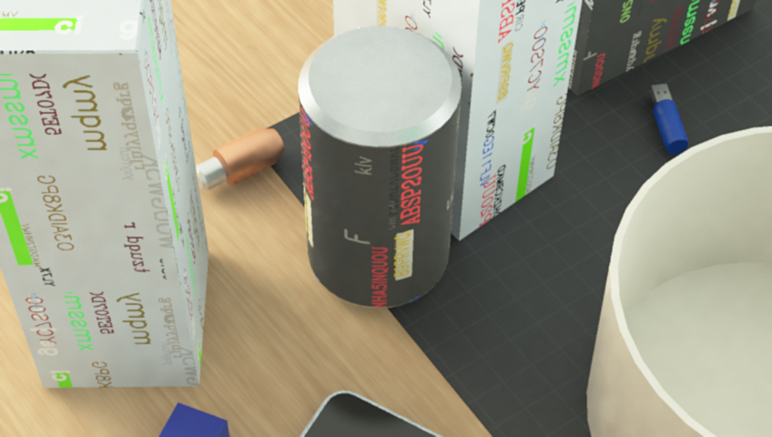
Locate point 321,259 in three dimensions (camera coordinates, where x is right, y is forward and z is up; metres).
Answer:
(-0.029, 0.639, -0.019)

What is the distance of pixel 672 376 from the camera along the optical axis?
0.629 meters

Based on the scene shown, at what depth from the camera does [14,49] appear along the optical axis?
46.1 cm

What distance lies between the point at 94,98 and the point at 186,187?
0.373ft

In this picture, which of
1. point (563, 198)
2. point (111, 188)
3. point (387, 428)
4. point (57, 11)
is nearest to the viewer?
point (57, 11)

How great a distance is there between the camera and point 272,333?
0.646 metres

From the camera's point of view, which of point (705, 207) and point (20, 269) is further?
point (705, 207)

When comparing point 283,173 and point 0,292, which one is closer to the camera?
point 0,292

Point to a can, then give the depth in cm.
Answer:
[379,163], 56.7 cm

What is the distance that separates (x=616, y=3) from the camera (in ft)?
2.272

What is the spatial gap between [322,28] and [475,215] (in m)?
0.156

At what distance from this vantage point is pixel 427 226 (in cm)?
61.2

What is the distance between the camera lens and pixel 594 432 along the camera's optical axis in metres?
0.608

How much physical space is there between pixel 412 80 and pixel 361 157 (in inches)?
1.51

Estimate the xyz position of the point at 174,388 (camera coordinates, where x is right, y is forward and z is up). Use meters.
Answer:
(-0.093, 0.629, -0.075)

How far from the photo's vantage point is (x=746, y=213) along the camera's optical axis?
2.090 feet

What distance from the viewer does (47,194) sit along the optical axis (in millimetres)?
519

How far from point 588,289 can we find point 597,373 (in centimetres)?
8.1
